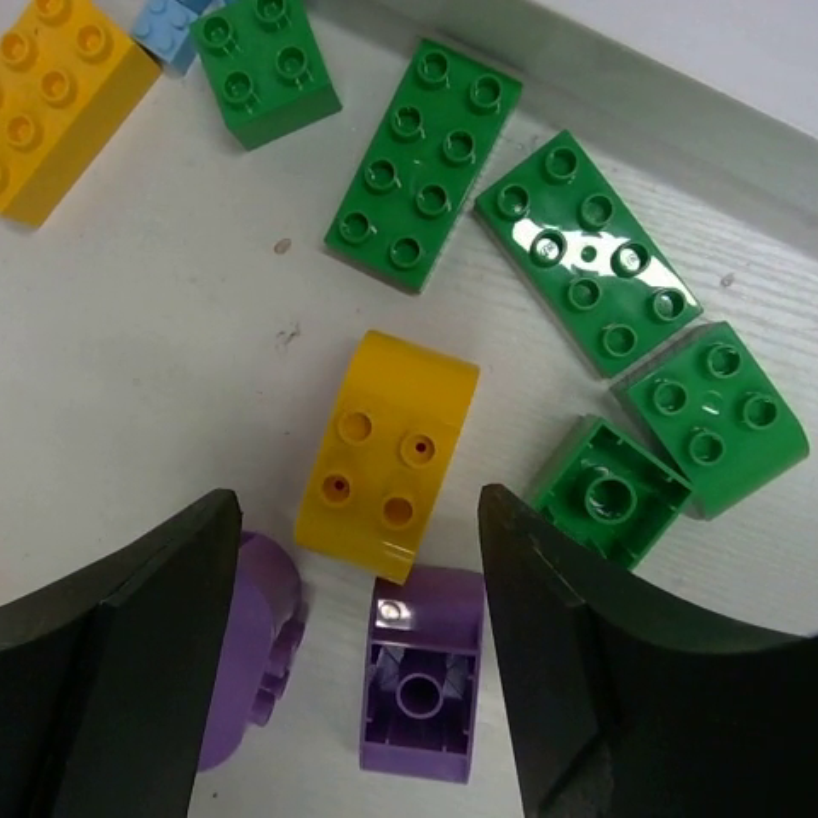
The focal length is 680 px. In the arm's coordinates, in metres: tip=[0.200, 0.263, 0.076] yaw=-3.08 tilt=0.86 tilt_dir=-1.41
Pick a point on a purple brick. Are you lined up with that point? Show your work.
Purple brick: at (430, 617)
Going straight down, the gripper lands at: (369, 490)
Gap right in the picture: about 0.013 m
Gap up in the picture: about -0.038 m
Picture right, in the arm's axes = (cos(yaw), sin(yaw)) = (cos(-3.08), sin(-3.08)) = (-0.998, -0.062)
Picture up, in the arm's axes = (-sin(yaw), cos(yaw)) = (0.062, -0.998)
Move = gap right * picture right + gap up * picture up = 0.013 * (-0.998, -0.062) + (-0.038) * (0.062, -0.998) = (-0.015, 0.037) m
Target = tip + move = (0.200, 0.263) + (-0.015, 0.037) = (0.185, 0.300) m
Distance to move = sqrt((-0.015)^2 + 0.037^2) = 0.040 m
Lined up (within 0.02 m)? 0.040 >= 0.02, so no
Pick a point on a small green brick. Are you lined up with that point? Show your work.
Small green brick: at (554, 213)
Going straight down, the gripper lands at: (369, 490)
Gap right in the picture: about 0.049 m
Gap up in the picture: about 0.072 m
Picture right, in the arm's axes = (cos(yaw), sin(yaw)) = (cos(-3.08), sin(-3.08)) = (-0.998, -0.062)
Picture up, in the arm's axes = (-sin(yaw), cos(yaw)) = (0.062, -0.998)
Move = gap right * picture right + gap up * picture up = 0.049 * (-0.998, -0.062) + 0.072 * (0.062, -0.998) = (-0.044, -0.075) m
Target = tip + move = (0.200, 0.263) + (-0.044, -0.075) = (0.156, 0.188) m
Distance to move = sqrt((-0.044)^2 + (-0.075)^2) = 0.087 m
Lined up (within 0.02 m)? 0.087 >= 0.02, so no
